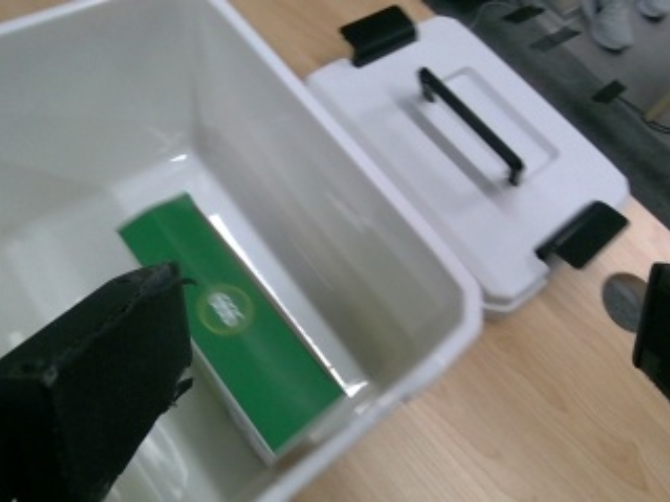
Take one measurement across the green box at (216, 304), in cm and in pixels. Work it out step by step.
Physical span: about 8.9 cm
Edges: (148, 211), (304, 426)
Span in pixels = sqrt((304 - 148)^2 + (426 - 211)^2) = 266 px
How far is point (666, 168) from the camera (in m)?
1.22
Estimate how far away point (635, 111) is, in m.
1.30
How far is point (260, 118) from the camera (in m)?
0.25
